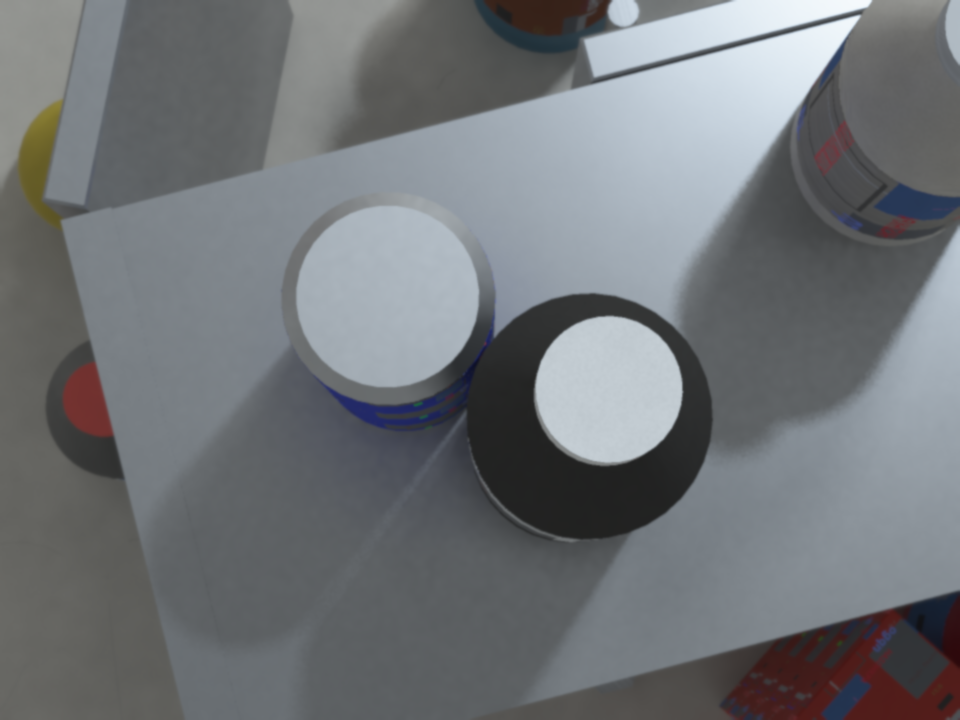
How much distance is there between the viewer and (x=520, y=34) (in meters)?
1.125

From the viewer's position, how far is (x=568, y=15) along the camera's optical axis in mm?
1076

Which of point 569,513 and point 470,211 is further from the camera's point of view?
point 470,211

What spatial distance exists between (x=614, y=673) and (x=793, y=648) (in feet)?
1.170

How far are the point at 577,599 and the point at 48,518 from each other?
0.477m

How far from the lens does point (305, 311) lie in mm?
594

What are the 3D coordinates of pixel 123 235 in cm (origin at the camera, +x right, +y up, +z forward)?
(-10.8, 3.8, 73.0)

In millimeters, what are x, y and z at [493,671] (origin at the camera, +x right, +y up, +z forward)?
(4, -93, 719)

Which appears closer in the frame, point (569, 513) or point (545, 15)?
point (569, 513)

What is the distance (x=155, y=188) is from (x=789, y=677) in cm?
34.6

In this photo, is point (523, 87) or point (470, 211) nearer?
point (470, 211)

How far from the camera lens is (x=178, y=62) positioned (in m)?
0.848

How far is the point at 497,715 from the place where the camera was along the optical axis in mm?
1130

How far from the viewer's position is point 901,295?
0.728 metres

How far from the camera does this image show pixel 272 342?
0.728 metres

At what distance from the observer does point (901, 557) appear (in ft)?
2.369

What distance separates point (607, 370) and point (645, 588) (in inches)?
9.33
